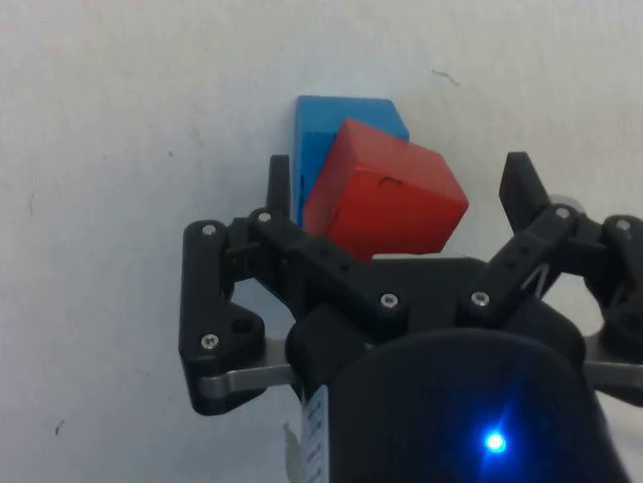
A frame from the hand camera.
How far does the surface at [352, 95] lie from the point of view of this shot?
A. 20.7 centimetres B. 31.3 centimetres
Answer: B.
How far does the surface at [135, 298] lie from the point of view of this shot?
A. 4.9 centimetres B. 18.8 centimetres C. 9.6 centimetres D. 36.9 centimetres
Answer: D.
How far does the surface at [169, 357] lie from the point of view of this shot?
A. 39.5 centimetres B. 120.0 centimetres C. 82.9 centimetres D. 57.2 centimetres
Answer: A.
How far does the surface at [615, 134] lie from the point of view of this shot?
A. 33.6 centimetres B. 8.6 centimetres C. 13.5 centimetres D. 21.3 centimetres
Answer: A.
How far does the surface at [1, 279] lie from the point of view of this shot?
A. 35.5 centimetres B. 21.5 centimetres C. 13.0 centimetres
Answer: A.
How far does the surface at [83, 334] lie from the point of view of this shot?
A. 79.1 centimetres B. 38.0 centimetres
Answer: B.
